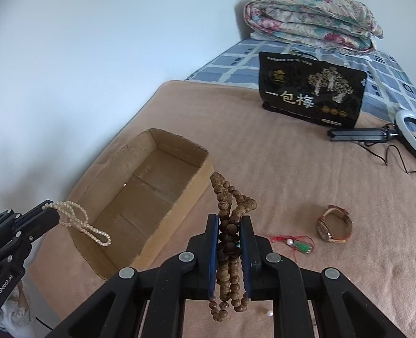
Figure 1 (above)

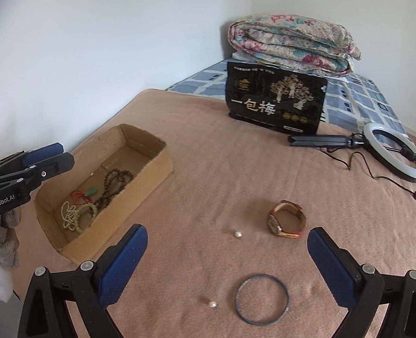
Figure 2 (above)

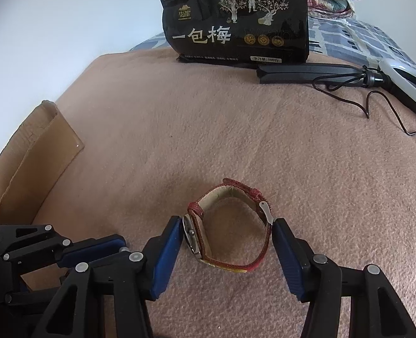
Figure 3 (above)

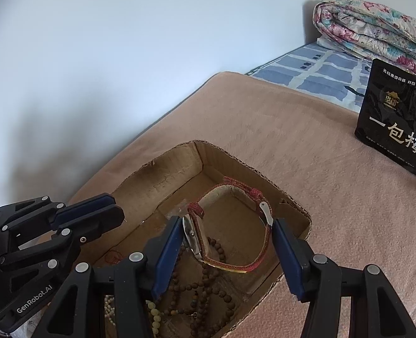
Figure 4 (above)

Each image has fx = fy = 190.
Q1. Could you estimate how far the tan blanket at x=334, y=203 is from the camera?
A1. 20.3 cm

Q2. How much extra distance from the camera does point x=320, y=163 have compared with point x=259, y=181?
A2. 6.8 cm

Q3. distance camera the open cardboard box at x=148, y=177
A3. 22.1 cm

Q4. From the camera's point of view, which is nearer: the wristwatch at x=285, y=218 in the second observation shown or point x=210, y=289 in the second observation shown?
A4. point x=210, y=289 in the second observation shown

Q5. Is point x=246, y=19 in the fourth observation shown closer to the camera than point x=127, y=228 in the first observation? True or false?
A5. false

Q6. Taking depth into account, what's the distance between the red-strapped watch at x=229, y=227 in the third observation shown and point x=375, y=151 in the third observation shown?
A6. 16.4 cm

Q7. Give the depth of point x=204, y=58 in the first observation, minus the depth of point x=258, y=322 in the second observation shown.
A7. 56.1 cm

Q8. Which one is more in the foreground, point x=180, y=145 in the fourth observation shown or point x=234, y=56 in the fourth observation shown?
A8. point x=180, y=145 in the fourth observation shown

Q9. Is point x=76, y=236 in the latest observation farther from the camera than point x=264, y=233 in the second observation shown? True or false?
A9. false

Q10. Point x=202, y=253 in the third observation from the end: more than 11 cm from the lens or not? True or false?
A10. true

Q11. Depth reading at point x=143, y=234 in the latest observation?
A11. 22.2 cm

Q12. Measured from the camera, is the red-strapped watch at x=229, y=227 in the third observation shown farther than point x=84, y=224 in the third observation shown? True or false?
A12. false

